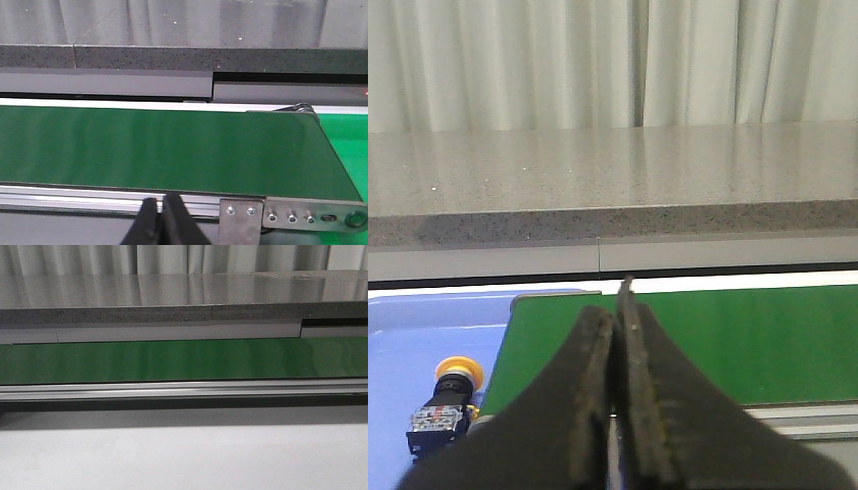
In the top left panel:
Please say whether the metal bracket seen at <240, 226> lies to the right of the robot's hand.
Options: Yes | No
Yes
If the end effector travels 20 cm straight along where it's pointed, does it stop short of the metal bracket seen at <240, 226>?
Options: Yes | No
No
